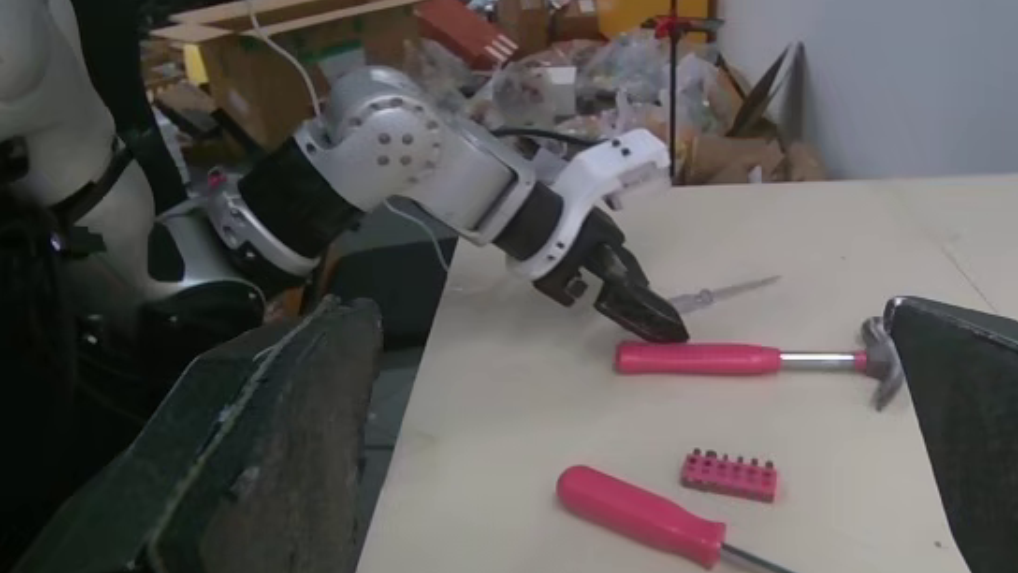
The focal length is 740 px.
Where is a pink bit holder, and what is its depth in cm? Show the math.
Location: (713, 472)
Edges: (684, 466), (778, 483)
Apparent size = √((778 - 684)² + (483 - 466)²) = 96 px
Real size ≈ 4.8 cm
Distance from the camera = focal length · real size / apparent size = 740 · 4.8 / 96 = 37.0 cm
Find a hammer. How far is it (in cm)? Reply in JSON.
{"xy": [874, 360], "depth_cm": 44.3}
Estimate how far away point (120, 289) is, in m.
0.355
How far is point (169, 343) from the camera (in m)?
0.371
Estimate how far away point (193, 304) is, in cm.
37.6
